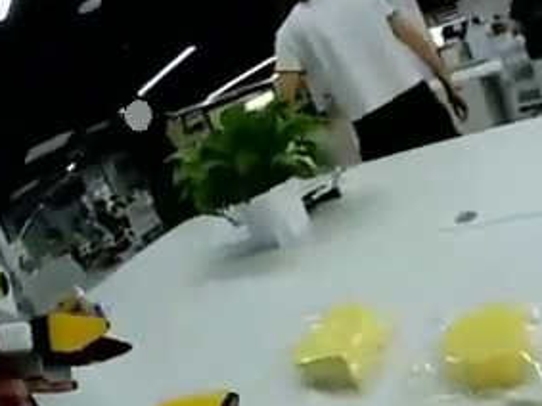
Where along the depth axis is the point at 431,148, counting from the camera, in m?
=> 1.13 m.
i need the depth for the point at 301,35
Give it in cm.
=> 139 cm.
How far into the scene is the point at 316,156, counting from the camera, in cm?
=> 93 cm.
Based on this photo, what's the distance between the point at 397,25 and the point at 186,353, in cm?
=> 128 cm.
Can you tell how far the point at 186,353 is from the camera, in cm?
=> 64 cm.
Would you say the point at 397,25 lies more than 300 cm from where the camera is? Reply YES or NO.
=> NO.
